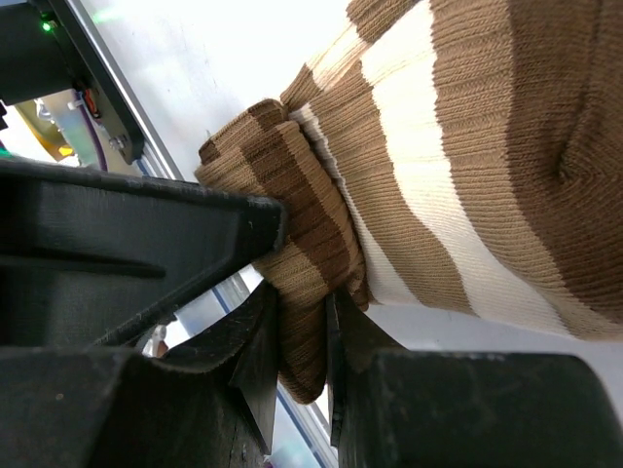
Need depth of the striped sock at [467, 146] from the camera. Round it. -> about 8 centimeters
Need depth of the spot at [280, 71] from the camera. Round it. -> about 13 centimeters
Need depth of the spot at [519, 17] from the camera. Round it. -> about 6 centimeters
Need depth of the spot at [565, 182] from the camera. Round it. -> about 7 centimeters
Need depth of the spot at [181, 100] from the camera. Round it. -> about 21 centimeters
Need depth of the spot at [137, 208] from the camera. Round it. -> about 10 centimeters
